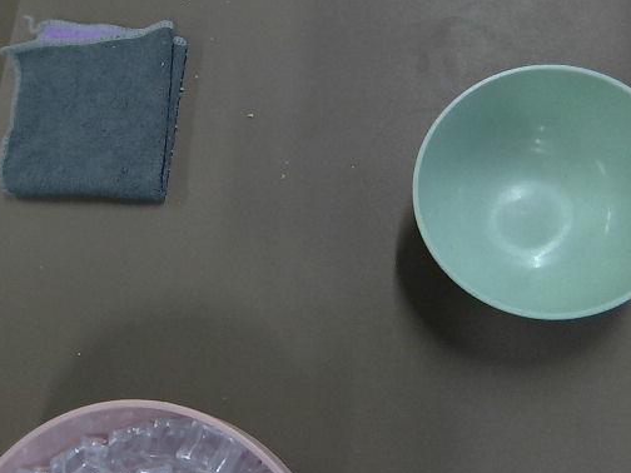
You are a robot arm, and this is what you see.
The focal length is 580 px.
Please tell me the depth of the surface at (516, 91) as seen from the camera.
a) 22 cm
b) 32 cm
b
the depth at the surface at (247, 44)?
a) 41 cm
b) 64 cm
a
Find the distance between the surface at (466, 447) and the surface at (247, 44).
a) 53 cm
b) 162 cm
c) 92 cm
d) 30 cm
d
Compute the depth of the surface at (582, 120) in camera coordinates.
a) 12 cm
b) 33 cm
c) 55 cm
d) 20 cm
b
